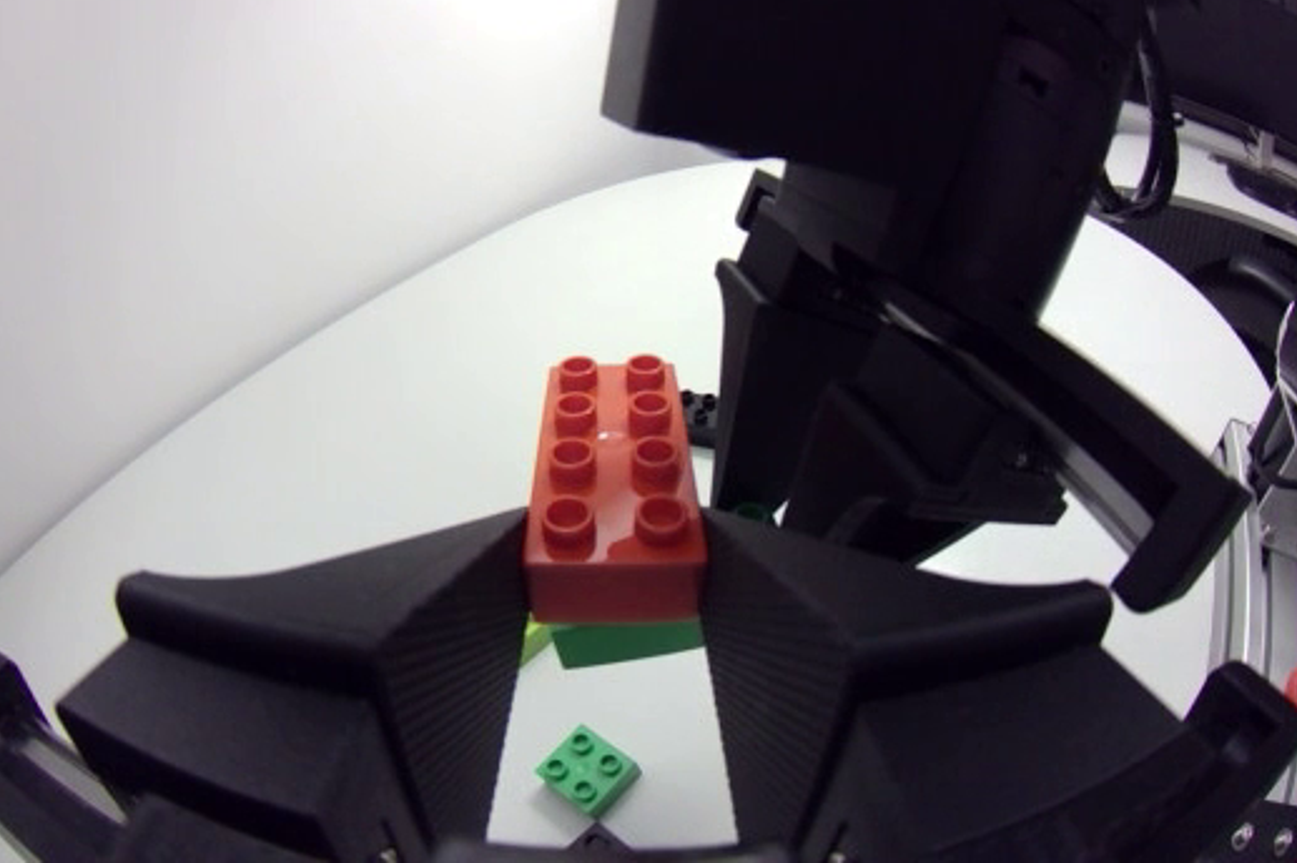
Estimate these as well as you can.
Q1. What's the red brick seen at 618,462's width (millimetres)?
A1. 31

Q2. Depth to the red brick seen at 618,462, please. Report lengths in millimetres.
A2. 112

